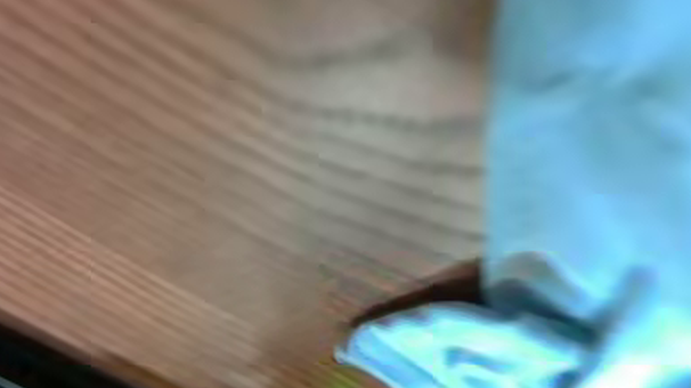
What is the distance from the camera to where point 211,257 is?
0.190 m

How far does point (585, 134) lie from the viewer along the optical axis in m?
0.121

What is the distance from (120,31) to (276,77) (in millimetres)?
40

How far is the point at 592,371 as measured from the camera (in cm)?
15.6

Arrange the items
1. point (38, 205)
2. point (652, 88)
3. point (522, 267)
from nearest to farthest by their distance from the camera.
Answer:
point (652, 88) → point (522, 267) → point (38, 205)

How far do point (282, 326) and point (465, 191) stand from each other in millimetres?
90

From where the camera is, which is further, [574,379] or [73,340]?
[73,340]

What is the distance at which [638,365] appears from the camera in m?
0.150

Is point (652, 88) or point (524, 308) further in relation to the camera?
point (524, 308)

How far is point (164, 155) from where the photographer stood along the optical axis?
0.171m

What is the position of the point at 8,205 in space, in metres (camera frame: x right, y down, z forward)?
(-0.110, 0.004, 0.209)

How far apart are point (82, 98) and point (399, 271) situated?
98 millimetres

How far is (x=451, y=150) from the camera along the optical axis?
0.137 meters

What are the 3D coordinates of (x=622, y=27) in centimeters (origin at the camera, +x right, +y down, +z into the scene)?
(5.3, -3.2, 10.7)

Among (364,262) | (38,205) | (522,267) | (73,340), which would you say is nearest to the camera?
(522,267)

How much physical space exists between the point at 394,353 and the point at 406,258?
0.040 meters

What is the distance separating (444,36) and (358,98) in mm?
26

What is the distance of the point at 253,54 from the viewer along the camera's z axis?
14.2 centimetres

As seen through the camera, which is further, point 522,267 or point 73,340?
point 73,340

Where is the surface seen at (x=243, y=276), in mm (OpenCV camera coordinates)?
(-32, 27, 191)

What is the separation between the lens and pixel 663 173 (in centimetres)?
11.8

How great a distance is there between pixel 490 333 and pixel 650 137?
7.4 centimetres

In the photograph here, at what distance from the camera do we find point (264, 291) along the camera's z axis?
7.52 inches
